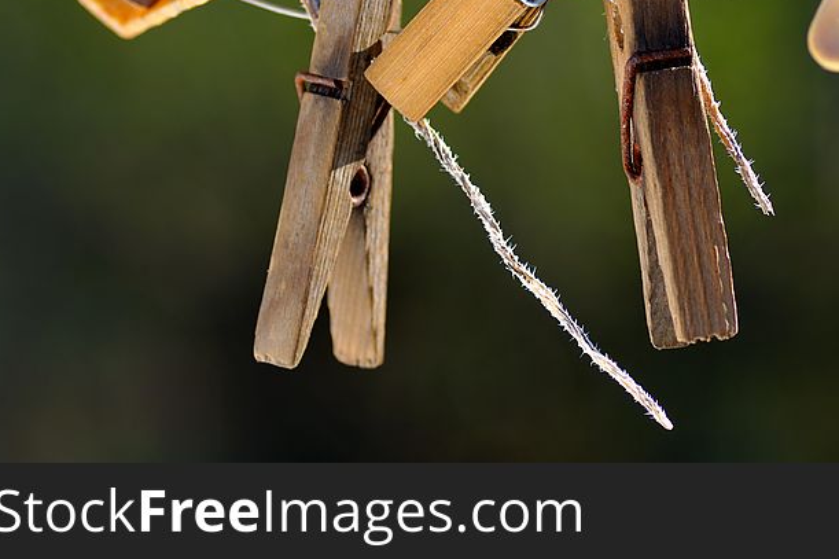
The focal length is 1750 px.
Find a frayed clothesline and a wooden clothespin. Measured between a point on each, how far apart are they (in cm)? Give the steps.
Frayed clothesline: pixel (530, 276), depth ≈ 31.5 cm
Wooden clothespin: pixel (665, 136), depth ≈ 28.2 cm
Difference in the image plane ≈ 3.4 cm
Depth difference = 31.5 − 28.2 = 3.3 cm
Straight-line distance = √(difference in the image plane² + depth difference²) = √(3.4² + 3.3²) = 4.7 cm
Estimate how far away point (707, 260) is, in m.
0.281
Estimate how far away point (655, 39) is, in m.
0.285
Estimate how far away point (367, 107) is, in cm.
31.0
